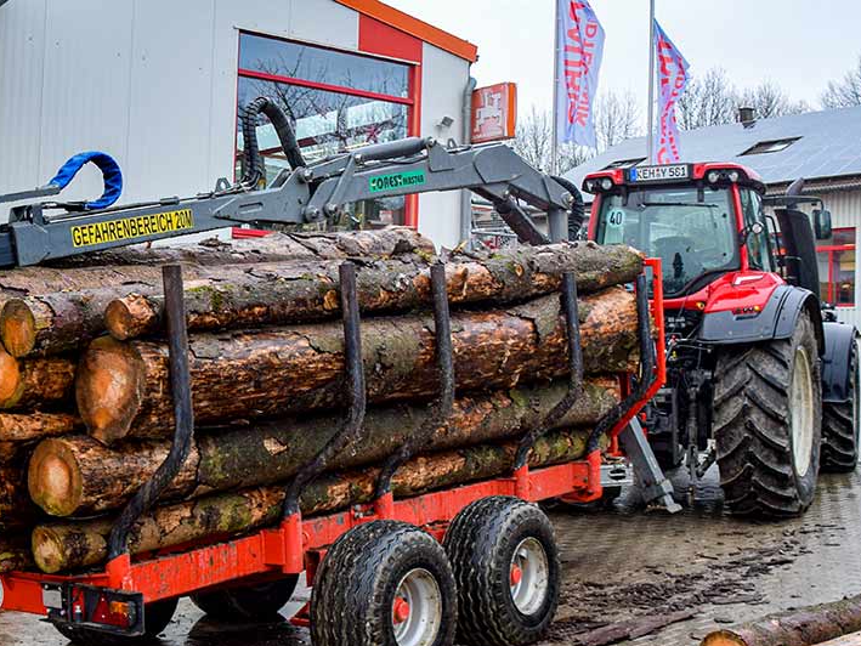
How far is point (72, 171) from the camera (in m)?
6.332
